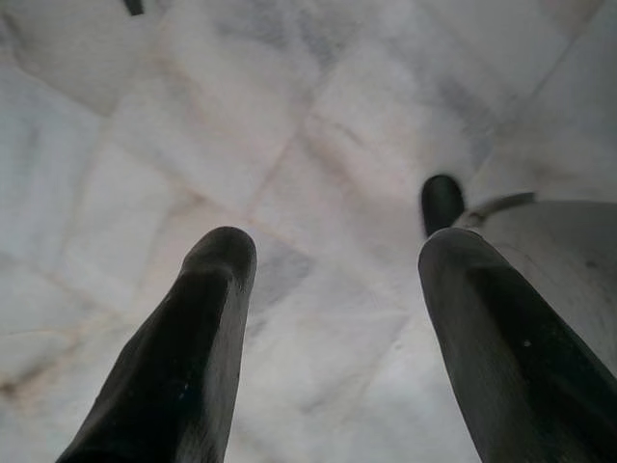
depth from camera for the spot at pixel <250, 285>
(Unit: cm) Leave out the unit. Answer: 9.7
How far back is the marble floor @ <289, 125> relative to the spot at pixel <214, 352>, as seen by the camera in cm? Leave out the unit. Answer: 53.3
What distance is the spot at pixel <299, 319> from the camera at in cm? Leave out the unit. Answer: 63.7
In this picture, how far from the camera is the spot at pixel <508, 287> in cm? Leave out the unit. Answer: 7.0
